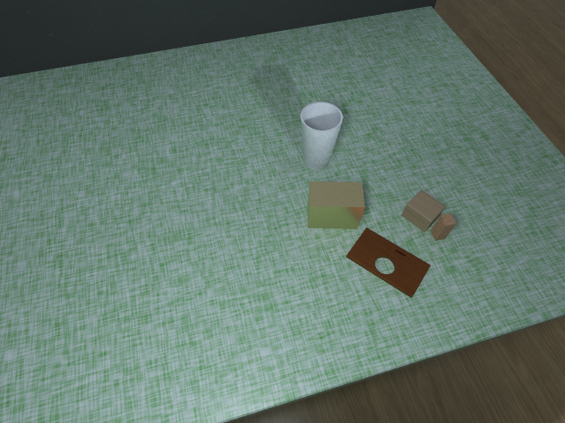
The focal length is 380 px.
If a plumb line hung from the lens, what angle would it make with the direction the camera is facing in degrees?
32
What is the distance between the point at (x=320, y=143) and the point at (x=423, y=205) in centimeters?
19.4
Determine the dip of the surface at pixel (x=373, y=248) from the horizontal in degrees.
0
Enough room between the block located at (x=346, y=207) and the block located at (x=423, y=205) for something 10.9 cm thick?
nope
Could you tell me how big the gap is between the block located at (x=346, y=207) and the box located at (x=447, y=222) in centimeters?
12.0
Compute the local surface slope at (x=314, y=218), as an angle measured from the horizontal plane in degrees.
90
